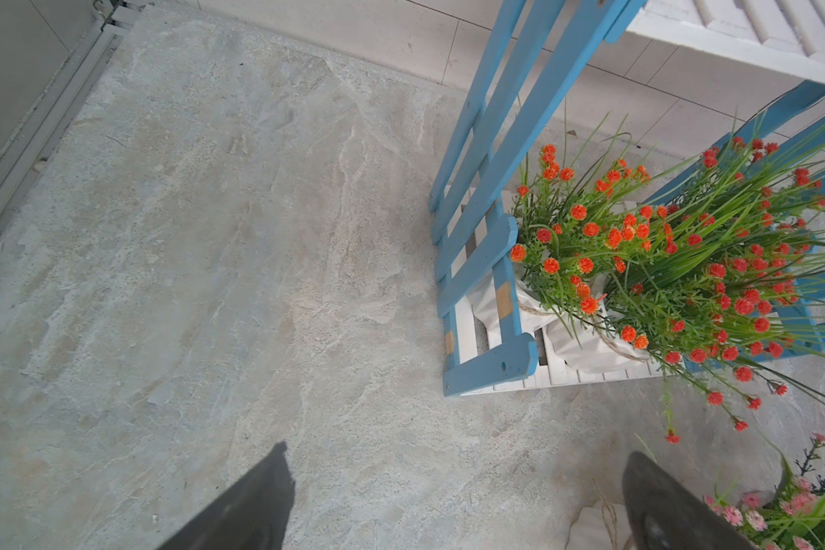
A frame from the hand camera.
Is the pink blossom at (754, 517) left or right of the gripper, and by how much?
0.177 m to the right, roughly.
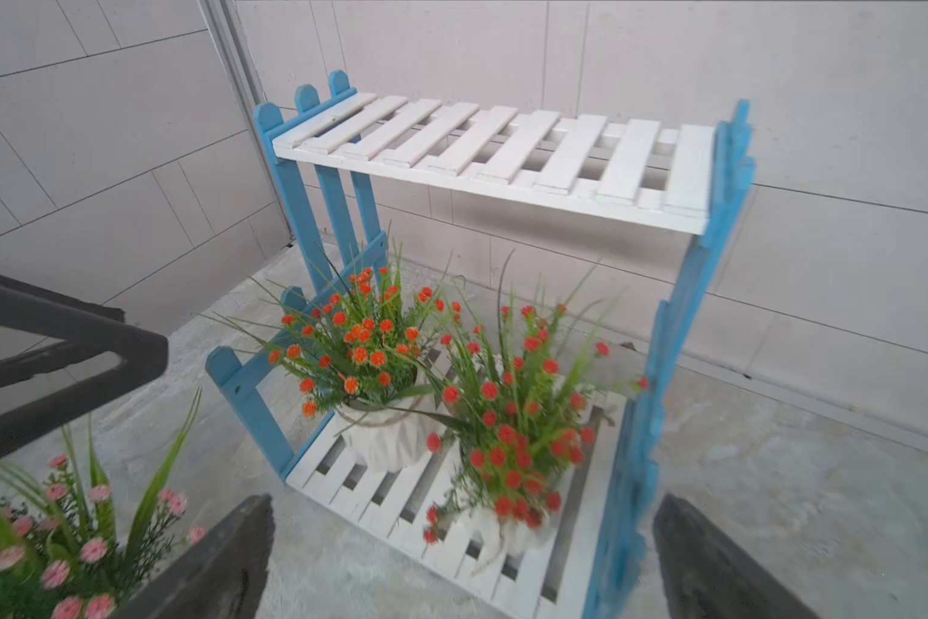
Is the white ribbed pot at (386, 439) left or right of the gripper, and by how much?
0.070 m to the left, roughly.
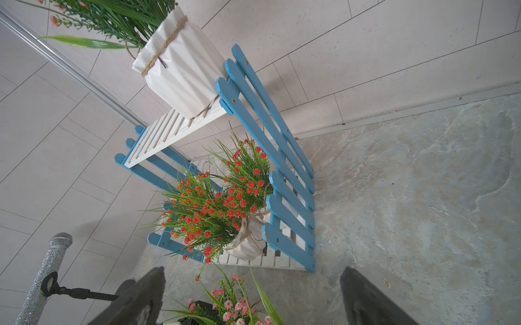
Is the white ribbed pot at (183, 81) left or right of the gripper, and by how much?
0.082 m to the left, roughly.
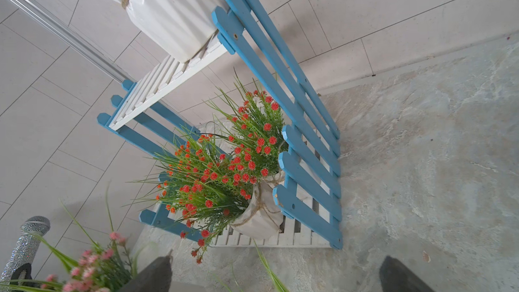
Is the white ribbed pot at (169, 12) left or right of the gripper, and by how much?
0.101 m to the left, roughly.
